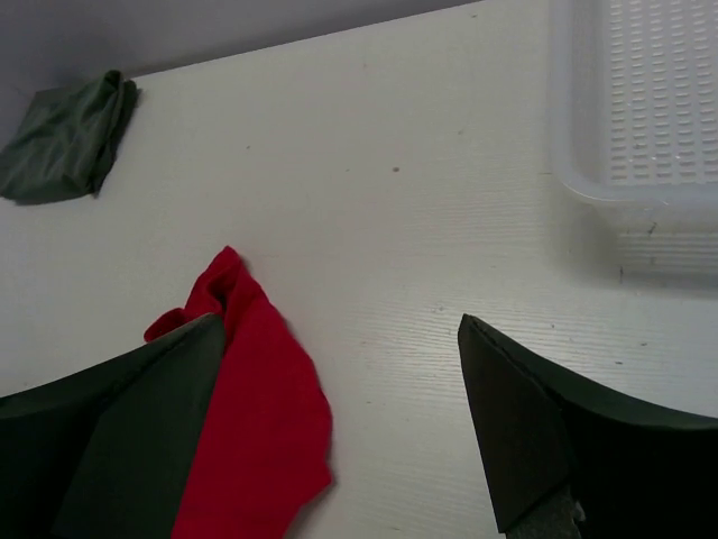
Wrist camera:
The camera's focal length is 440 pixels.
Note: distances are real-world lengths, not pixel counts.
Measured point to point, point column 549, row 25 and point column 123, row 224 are 56 cm apart.
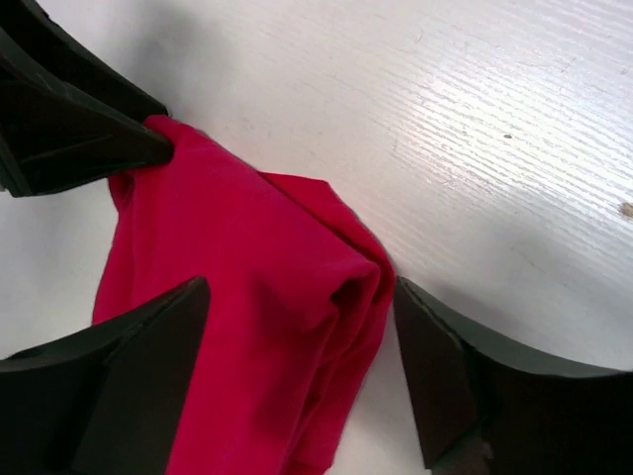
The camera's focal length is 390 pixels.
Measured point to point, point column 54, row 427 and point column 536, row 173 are 18 cm apart.
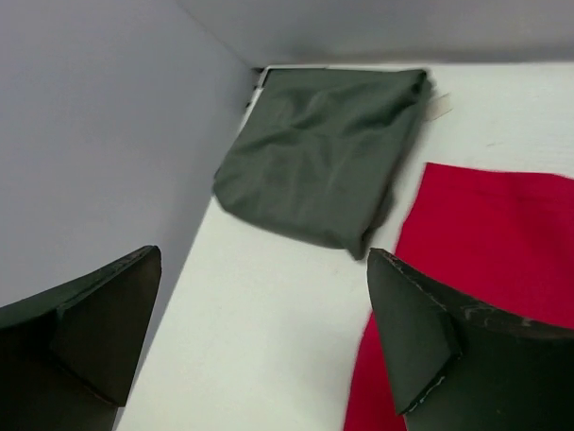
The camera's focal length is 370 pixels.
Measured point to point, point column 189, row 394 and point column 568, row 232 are 42 cm apart.
